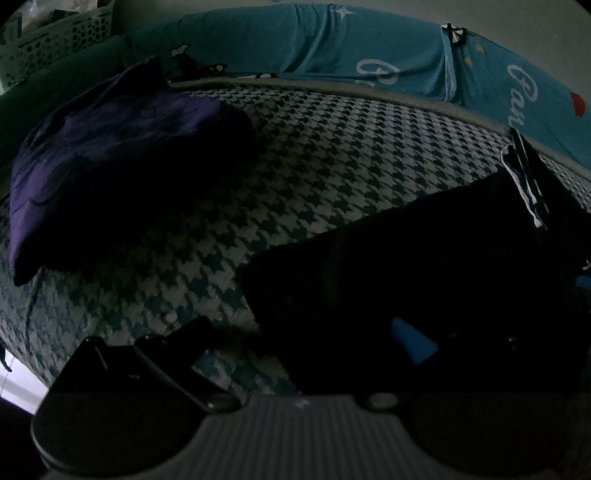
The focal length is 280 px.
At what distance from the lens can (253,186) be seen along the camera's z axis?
23.6 cm

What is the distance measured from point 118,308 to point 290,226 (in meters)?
0.14

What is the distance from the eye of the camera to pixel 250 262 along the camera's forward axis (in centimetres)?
17.3

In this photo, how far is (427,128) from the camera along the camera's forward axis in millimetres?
335

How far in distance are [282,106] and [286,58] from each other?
0.518ft

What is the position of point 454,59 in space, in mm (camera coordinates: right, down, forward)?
(268, -338, 339)

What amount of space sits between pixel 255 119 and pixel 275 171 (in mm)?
79

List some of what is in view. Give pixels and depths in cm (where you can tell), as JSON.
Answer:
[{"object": "bed", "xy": [314, 166], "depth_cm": 26.1}, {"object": "white-striped band", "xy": [525, 185]}]

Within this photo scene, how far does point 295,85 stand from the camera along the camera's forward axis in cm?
40.7

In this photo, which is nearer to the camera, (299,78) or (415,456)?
(415,456)

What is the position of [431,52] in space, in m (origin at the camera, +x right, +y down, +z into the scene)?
(0.228, -0.351, 0.350)

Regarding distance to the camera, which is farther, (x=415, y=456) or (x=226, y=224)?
(x=226, y=224)

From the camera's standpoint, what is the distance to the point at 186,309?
0.15 meters

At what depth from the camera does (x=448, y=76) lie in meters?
0.36

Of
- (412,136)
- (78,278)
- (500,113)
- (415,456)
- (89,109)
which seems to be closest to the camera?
(415,456)

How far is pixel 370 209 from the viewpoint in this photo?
222mm

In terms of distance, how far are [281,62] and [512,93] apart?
0.45 metres

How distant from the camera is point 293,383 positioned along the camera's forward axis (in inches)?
5.19
